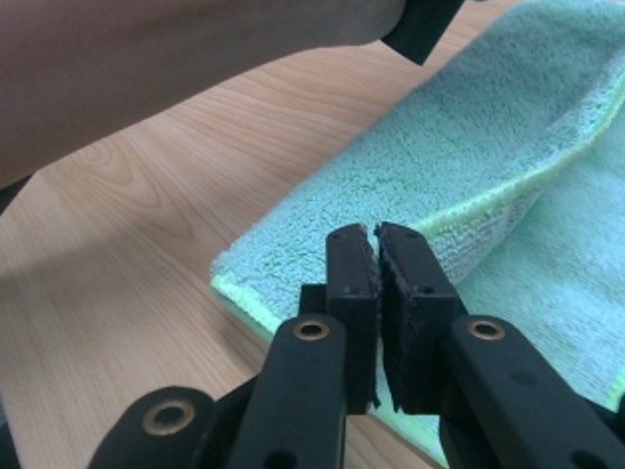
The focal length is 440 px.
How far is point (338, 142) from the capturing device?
237mm

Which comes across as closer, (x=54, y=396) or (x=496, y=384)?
(x=496, y=384)

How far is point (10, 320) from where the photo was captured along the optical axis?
20.9cm

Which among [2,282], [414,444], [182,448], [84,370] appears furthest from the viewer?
[2,282]

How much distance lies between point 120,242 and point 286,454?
0.670ft

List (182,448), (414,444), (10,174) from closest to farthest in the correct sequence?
(182,448) < (414,444) < (10,174)

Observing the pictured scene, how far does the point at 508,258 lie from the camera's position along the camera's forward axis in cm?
15.7

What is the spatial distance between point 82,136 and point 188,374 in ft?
0.306

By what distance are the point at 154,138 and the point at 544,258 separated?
0.250 m

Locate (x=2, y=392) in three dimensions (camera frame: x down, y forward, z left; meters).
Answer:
(0.064, 0.180, 0.125)

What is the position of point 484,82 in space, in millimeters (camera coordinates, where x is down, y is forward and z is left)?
(-78, 218, -88)

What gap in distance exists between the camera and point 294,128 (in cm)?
25.8

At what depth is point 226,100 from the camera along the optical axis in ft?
1.013

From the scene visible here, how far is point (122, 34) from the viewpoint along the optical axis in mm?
139

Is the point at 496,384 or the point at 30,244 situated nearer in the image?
the point at 496,384

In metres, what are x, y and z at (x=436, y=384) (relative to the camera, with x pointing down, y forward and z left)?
(0.026, 0.075, -0.022)

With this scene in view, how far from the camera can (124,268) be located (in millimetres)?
212

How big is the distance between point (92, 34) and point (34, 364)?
0.443ft

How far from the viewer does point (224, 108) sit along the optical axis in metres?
0.301

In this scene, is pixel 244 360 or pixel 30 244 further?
pixel 30 244

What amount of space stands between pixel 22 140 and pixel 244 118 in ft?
0.504

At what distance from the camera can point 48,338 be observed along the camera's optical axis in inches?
7.64
